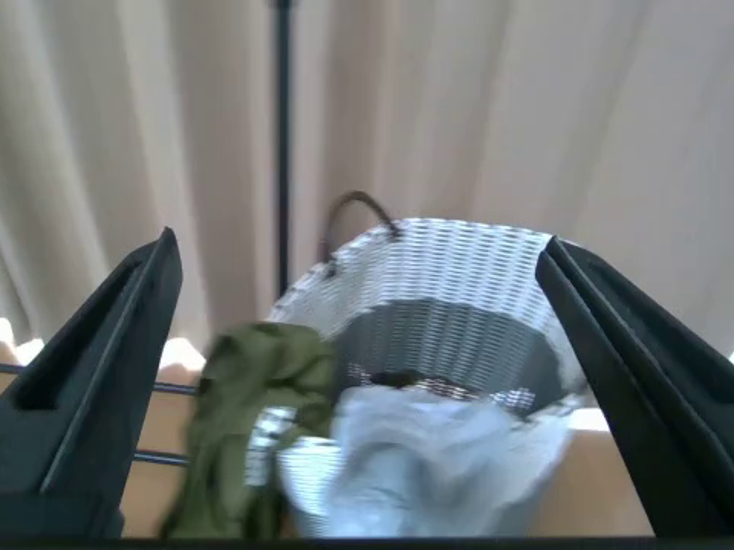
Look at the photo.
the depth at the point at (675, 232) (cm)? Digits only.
82.6
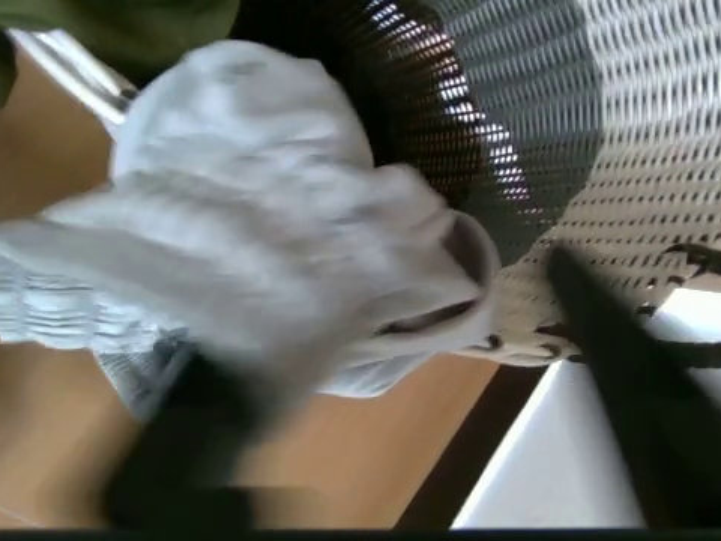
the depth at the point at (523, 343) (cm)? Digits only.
28.0
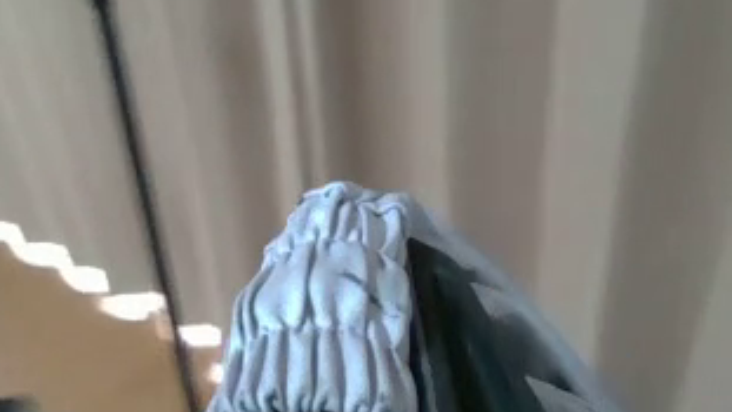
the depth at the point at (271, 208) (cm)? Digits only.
117.2
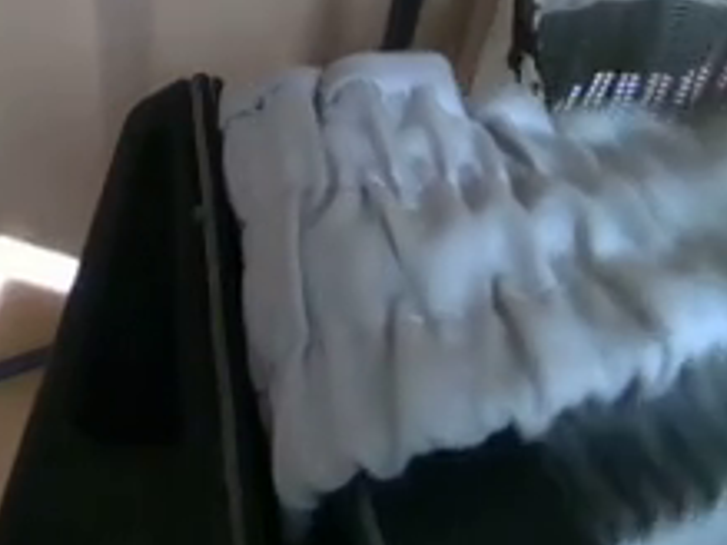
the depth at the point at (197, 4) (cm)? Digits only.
95.5
